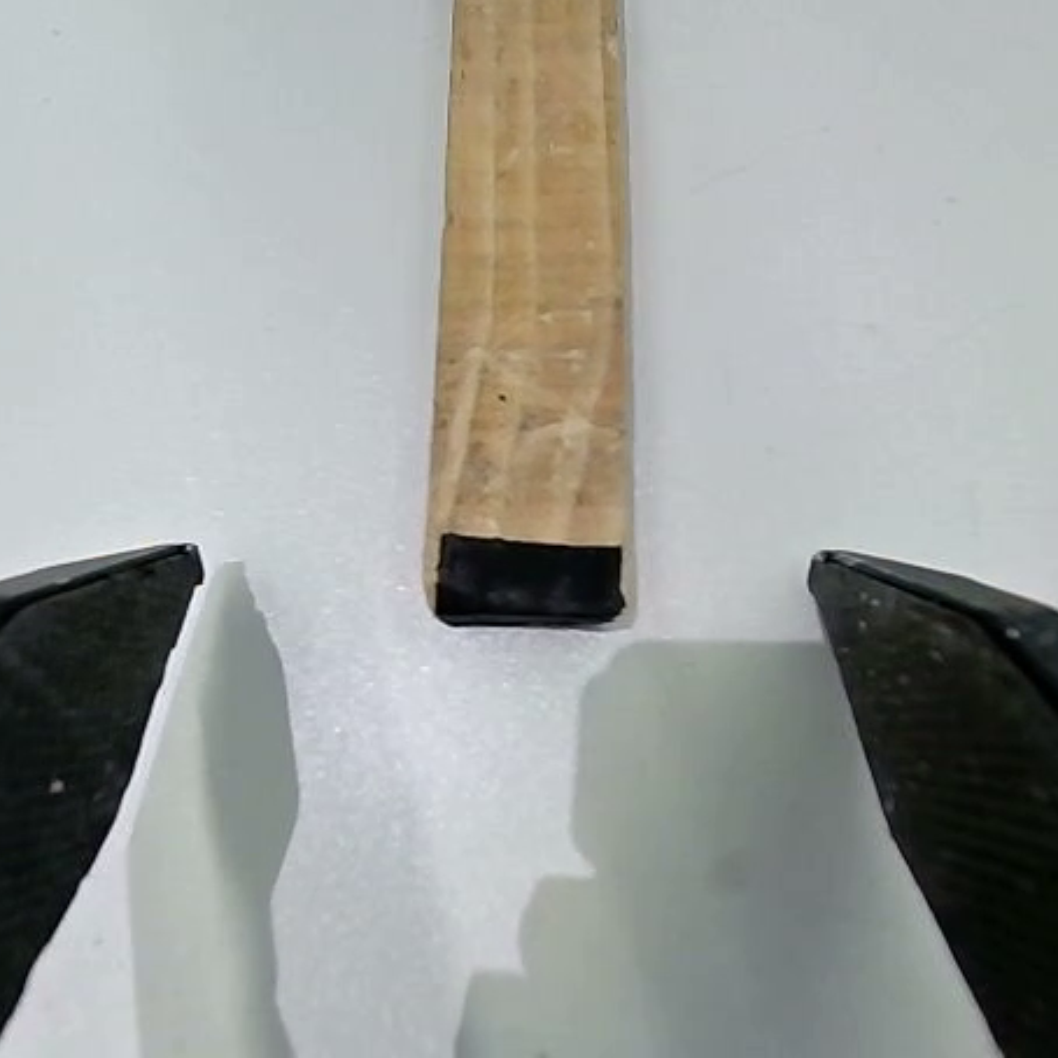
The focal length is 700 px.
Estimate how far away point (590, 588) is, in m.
0.10
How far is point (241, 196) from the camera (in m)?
0.13
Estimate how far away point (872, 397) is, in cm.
11.6
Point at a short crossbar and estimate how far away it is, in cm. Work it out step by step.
Location: (527, 290)
Edges: (441, 283), (628, 283)
Size in pixels = 628 - 441 = 187 px
Real size ≈ 3.0 cm
Depth = focal length · real size / size in pixels = 700 · 3.0 / 187 = 11.2 cm
